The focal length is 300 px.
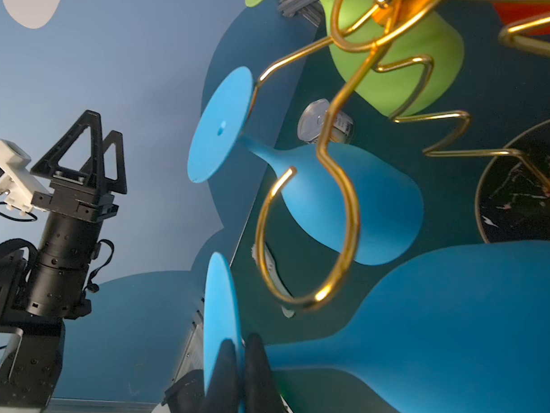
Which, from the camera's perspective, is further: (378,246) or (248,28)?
(248,28)

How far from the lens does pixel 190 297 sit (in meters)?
0.77

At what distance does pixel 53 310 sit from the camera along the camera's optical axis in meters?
0.30

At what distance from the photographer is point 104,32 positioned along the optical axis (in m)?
0.53

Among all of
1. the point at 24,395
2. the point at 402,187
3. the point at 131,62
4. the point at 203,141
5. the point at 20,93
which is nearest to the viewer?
the point at 203,141

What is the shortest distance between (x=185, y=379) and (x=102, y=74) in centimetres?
53.7

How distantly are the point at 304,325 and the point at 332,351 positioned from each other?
1.327ft

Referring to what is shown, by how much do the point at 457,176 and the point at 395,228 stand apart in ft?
0.64

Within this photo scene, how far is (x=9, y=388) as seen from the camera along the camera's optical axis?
0.29 metres

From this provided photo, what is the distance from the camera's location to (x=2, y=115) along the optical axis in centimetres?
47.7

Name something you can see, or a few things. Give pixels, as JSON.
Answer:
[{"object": "blue wine glass", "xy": [476, 342]}]

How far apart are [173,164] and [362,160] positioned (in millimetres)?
526

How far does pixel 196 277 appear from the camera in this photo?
30.12 inches

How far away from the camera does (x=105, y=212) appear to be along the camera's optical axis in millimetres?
322

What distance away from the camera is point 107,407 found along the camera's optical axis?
695mm

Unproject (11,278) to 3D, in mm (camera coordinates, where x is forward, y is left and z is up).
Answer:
(279, 266, -68)

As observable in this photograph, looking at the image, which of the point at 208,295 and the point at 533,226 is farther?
the point at 533,226

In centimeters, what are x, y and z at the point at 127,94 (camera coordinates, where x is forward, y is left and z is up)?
(58.0, 31.0, 22.0)
